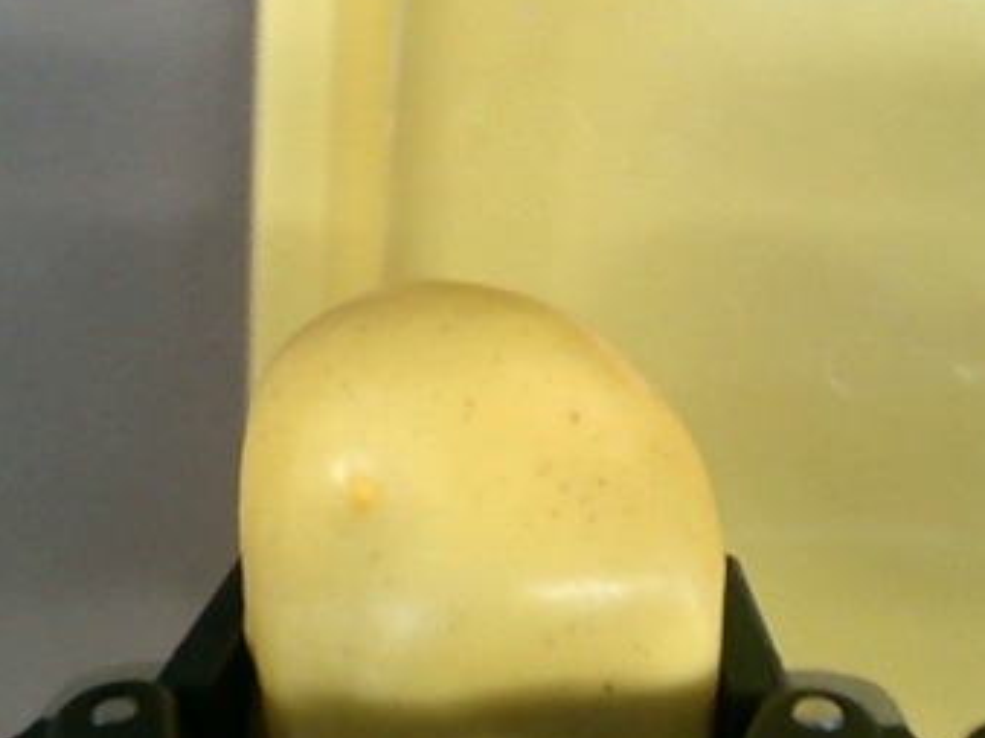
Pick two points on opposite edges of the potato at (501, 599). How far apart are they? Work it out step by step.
True size ≈ 5.2 cm
Endpoints: (248, 599), (719, 599)
Size in pixels = 719 - 248 = 471 px
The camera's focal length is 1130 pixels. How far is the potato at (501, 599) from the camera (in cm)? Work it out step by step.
Depth = focal length * true size / size in pixels = 1130 * 5.2 / 471 = 12.5 cm
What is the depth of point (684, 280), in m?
0.274
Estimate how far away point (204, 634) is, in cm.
13.3
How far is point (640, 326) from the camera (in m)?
0.276
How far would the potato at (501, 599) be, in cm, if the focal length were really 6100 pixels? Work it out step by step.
Depth = focal length * true size / size in pixels = 6100 * 5.2 / 471 = 67.3 cm
